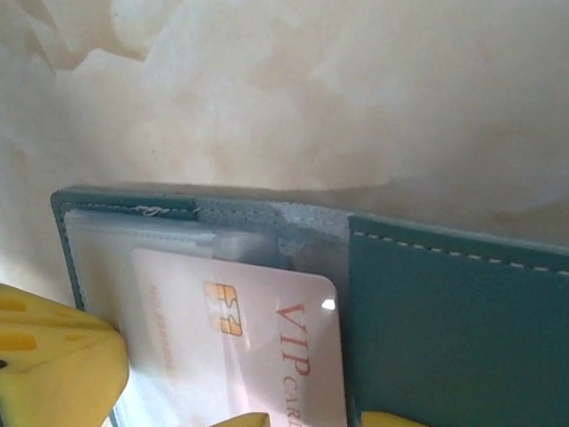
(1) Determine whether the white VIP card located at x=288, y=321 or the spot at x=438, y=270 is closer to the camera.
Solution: The spot at x=438, y=270 is in front.
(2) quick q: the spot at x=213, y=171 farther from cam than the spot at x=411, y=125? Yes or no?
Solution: yes
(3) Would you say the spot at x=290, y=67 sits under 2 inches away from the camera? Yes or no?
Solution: no
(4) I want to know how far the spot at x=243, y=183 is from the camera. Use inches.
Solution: It's about 4.1 inches away.
